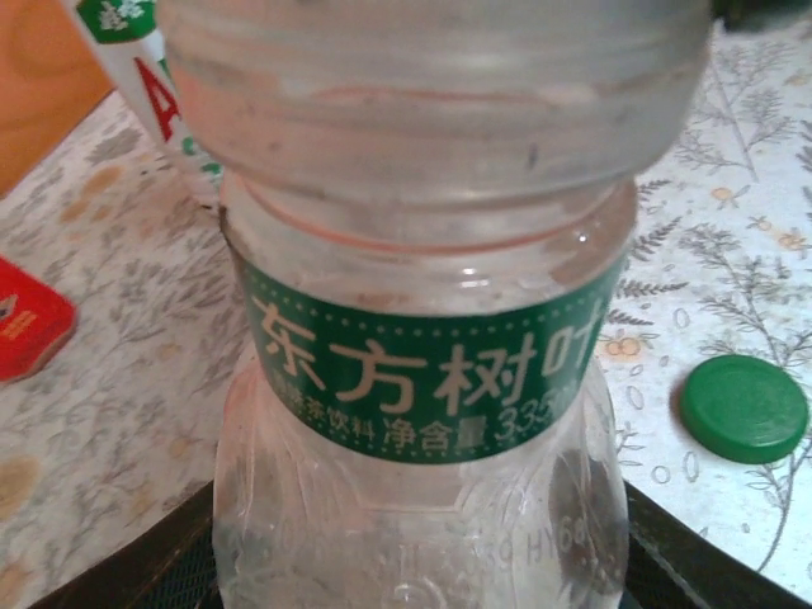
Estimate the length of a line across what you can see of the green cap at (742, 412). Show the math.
Real size: about 4.0 cm
Endpoints: (724, 457), (763, 360)
Apparent size = sqrt((763 - 724)^2 + (457 - 360)^2) = 105 px
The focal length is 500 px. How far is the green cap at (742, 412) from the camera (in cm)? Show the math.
Distance = focal length * real size / apparent size = 500 * 4.0 / 105 = 19.0 cm
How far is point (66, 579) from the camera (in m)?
0.220
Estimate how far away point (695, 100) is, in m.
0.300
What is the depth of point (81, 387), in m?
0.292
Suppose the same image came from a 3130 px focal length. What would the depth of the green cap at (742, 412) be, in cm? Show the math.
Distance = focal length * real size / apparent size = 3130 * 4.0 / 105 = 119.2 cm
